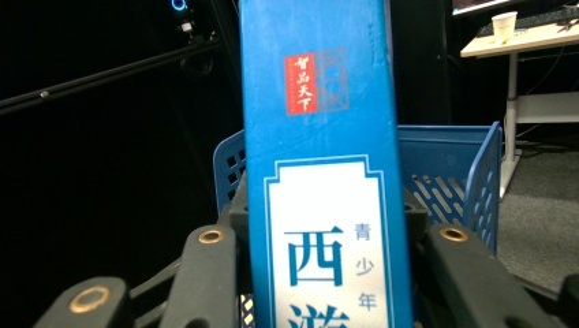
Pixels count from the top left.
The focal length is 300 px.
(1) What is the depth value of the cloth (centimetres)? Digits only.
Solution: not visible
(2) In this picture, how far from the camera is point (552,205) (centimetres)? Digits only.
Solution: 135.4
